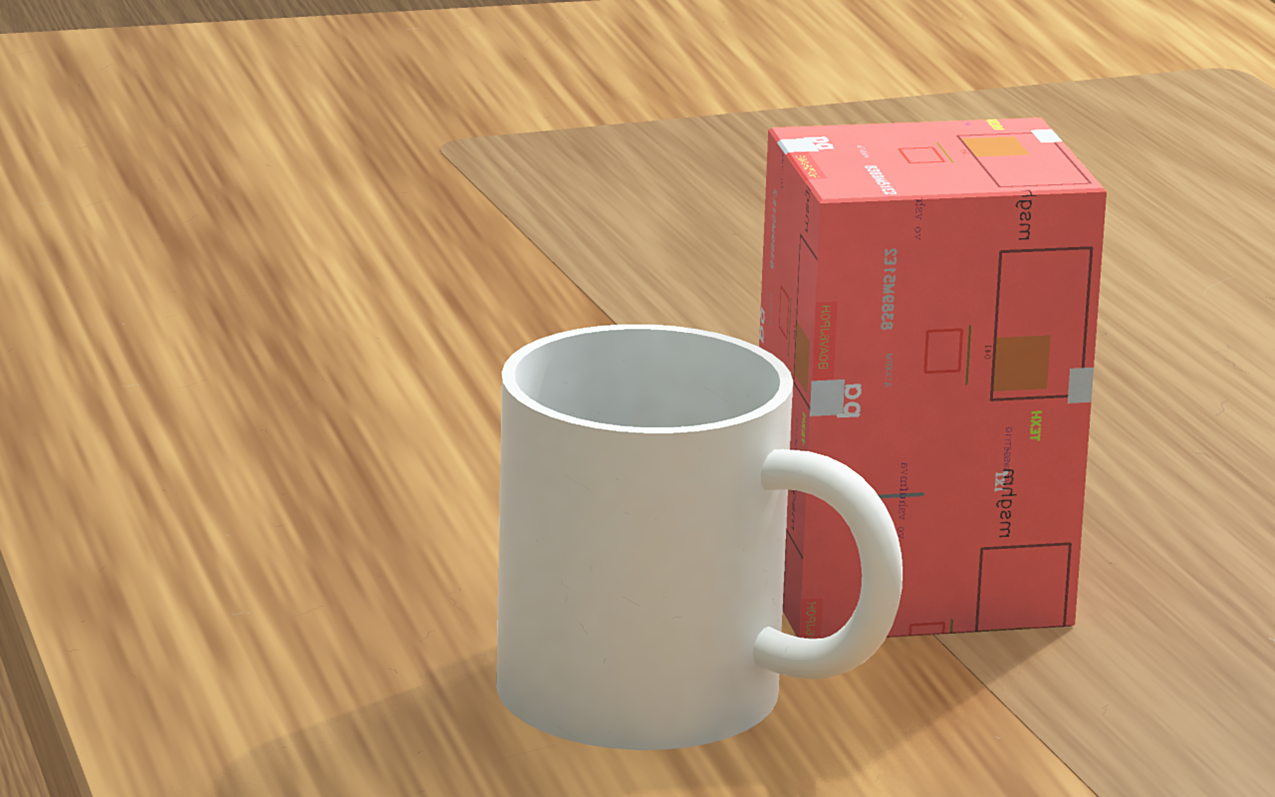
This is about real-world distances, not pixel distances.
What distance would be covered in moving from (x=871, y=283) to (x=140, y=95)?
0.505 m

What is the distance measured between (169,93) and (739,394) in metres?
0.491

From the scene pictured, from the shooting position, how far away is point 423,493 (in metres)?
1.238

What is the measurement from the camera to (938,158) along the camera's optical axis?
113.9cm

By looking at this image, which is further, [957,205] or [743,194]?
[743,194]

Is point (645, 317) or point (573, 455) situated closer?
point (573, 455)

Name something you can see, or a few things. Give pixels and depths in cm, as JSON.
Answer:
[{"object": "mug", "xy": [662, 538], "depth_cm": 107.3}]

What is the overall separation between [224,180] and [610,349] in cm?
37.9

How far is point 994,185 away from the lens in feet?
3.677

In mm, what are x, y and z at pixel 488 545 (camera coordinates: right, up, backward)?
(-41, -40, -1207)

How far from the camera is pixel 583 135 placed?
153.0cm

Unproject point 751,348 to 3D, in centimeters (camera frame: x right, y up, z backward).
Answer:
(2.9, 1.3, -111.6)

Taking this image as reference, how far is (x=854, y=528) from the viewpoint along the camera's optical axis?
107.2 centimetres

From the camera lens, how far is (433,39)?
1.629 m

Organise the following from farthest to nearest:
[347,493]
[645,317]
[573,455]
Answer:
[645,317] > [347,493] > [573,455]

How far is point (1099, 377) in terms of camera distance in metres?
1.334

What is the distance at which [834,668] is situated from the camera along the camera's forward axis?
1.089 metres

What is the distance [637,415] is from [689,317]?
9.39 inches
